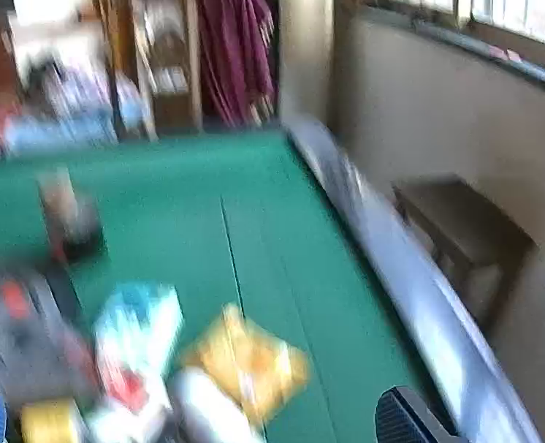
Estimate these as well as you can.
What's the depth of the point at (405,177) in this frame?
1656 millimeters
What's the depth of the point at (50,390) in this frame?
258 millimeters
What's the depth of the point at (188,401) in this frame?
274 millimeters
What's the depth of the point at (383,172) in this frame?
1807 millimeters
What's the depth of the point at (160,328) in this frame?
350 millimeters
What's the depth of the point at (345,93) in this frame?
2020 millimeters
